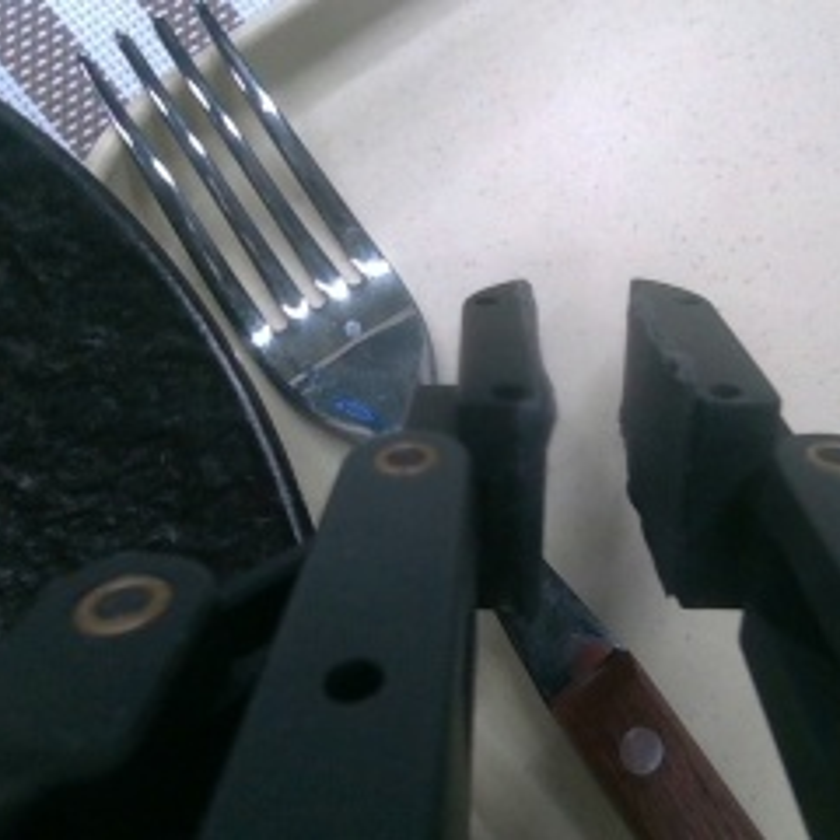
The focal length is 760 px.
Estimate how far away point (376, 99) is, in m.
0.124
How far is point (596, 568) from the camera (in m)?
0.116
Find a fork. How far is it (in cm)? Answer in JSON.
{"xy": [344, 358], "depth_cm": 11.5}
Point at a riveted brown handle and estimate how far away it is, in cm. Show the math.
Location: (656, 771)
Edge pixels: (609, 797), (692, 739)
Apparent size = sqrt((692 - 609)**2 + (797 - 739)**2) = 101 px
Actual size ~ 1.4 cm
Distance from the camera = focal length * actual size / apparent size = 760 * 1.4 / 101 = 10.5 cm
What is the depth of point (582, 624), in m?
0.107
